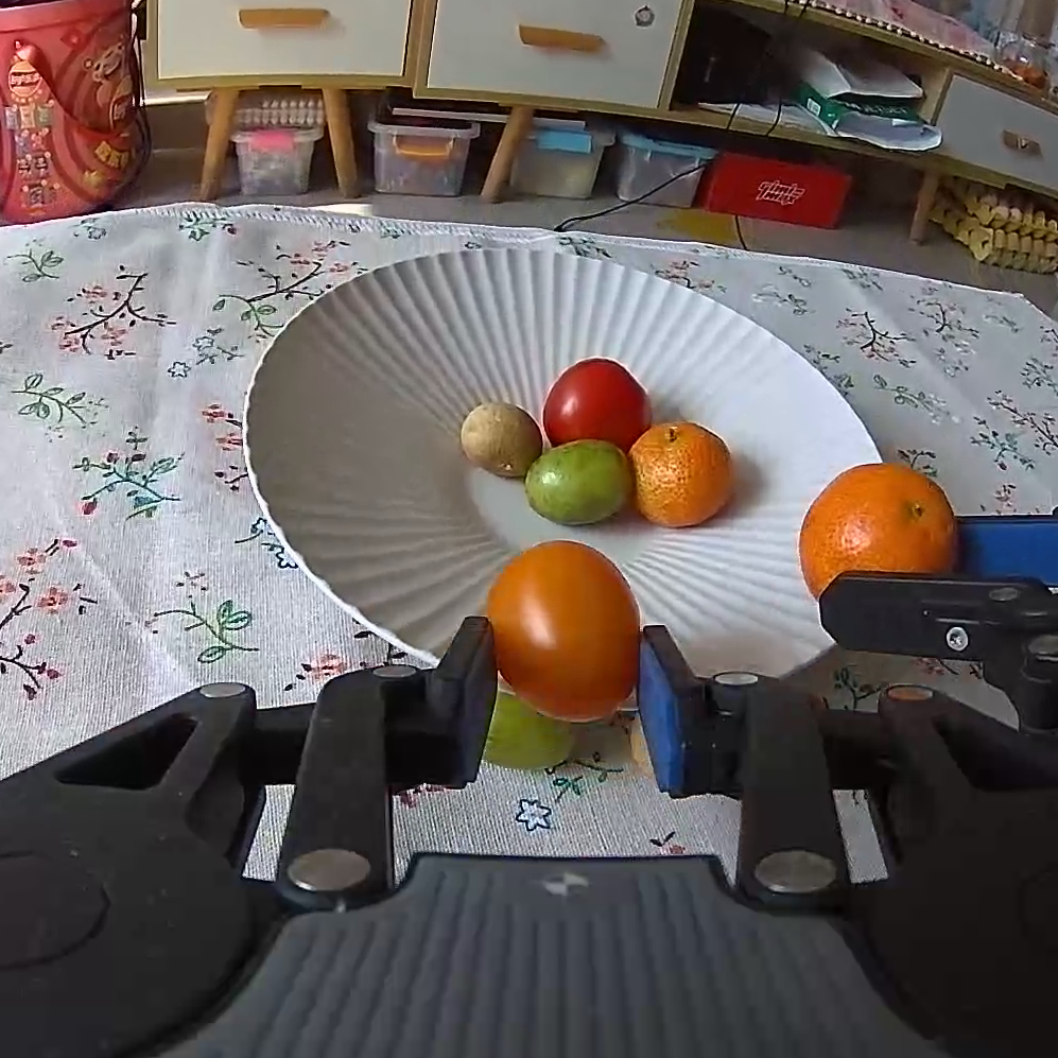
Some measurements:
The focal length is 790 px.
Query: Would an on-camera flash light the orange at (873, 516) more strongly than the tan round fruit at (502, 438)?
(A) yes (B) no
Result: (A) yes
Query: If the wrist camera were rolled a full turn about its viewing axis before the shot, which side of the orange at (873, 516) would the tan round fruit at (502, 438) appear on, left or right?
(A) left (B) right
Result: (A) left
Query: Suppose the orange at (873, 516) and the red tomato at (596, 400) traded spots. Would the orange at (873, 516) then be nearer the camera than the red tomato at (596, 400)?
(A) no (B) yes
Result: (A) no
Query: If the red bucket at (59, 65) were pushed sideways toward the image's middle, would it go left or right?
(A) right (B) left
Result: (A) right
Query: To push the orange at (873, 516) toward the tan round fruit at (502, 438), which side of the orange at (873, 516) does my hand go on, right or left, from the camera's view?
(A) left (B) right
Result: (B) right
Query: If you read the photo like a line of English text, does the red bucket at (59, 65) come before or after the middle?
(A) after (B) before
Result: (B) before
